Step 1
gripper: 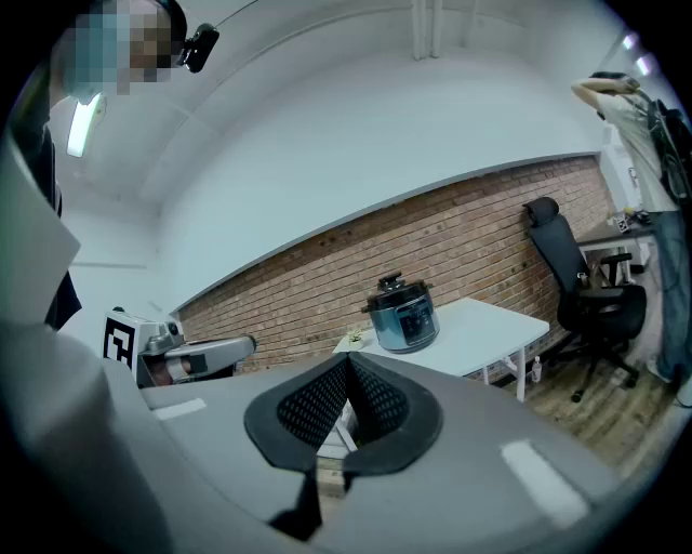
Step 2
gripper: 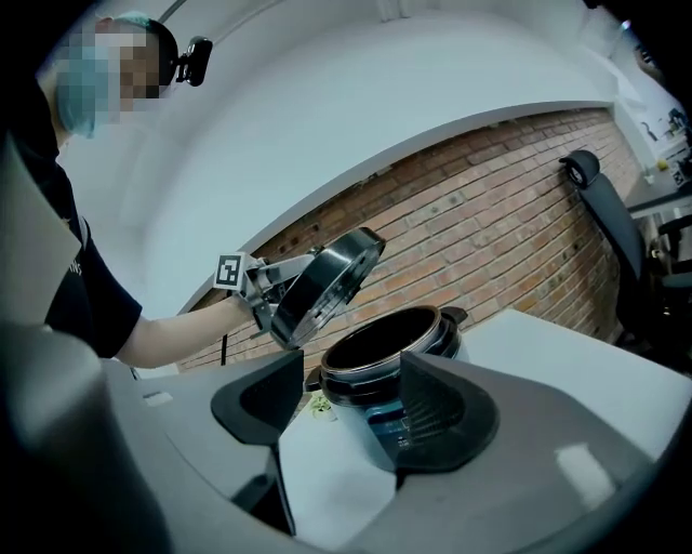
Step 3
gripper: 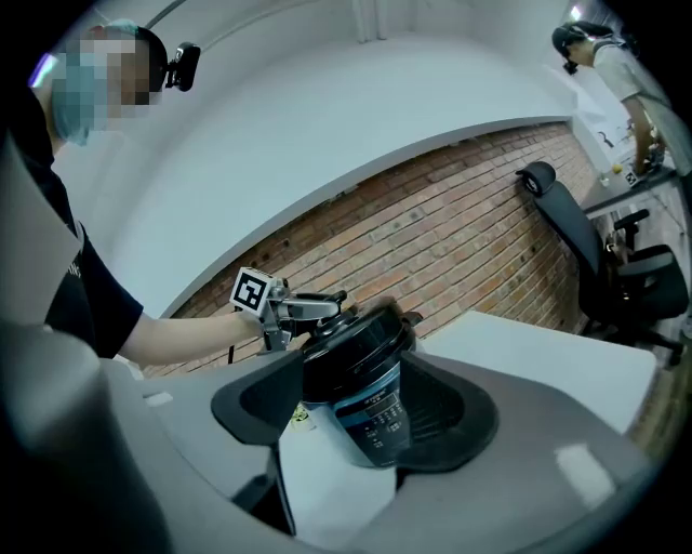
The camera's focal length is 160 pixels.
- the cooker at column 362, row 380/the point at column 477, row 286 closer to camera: the cooker at column 362, row 380
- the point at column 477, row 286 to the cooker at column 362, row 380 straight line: 64 cm
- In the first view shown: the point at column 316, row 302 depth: 107 cm
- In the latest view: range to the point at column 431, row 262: 60 cm
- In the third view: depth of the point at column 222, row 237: 59 cm
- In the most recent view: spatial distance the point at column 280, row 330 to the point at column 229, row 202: 67 cm
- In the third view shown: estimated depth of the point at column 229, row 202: 60 cm
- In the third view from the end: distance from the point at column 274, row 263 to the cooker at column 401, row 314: 101 cm
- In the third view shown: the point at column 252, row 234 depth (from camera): 58 cm
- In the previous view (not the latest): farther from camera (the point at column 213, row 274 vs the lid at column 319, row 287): the point at column 213, row 274
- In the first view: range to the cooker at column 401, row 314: 50 cm
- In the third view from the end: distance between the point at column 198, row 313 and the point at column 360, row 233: 197 cm
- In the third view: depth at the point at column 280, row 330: 27 cm
